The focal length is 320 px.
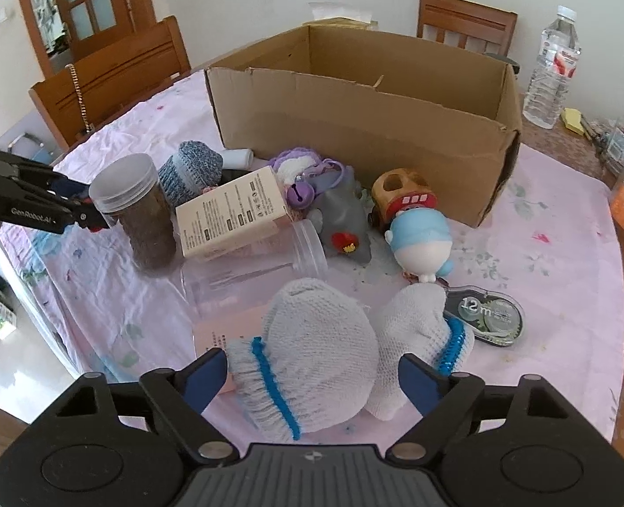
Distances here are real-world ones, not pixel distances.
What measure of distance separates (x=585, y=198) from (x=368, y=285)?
0.316 m

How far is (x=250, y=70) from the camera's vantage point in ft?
0.845

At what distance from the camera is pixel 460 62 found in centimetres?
33.4

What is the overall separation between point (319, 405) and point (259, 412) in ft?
0.091

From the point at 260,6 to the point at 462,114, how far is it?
166.6 cm

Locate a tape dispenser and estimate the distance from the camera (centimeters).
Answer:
(487, 315), 20.2 centimeters

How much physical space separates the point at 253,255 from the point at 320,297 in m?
0.083

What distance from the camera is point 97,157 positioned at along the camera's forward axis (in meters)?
0.395

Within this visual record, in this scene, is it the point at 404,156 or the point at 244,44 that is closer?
the point at 404,156

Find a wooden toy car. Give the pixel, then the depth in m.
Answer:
(404, 193), 0.226 m

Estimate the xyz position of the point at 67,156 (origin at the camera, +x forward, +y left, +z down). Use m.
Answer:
(0.422, 0.411, -0.174)

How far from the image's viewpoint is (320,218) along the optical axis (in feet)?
0.739

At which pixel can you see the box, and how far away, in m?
(368, 105), 0.232 m

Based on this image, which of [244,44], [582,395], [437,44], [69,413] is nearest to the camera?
[69,413]

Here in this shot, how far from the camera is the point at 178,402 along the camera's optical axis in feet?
0.232

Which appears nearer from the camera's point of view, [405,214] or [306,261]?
[306,261]

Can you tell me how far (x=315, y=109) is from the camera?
0.850 feet

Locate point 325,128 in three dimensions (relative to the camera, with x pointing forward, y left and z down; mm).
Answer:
(270, -12, -109)

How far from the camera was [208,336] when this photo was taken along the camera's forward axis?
184 mm

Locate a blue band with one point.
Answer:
(269, 377)

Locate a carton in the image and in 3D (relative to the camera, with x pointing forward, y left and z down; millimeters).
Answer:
[232,211], at (217, 54, -29)

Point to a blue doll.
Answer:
(421, 241)

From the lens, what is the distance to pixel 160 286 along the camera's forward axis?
0.243 metres
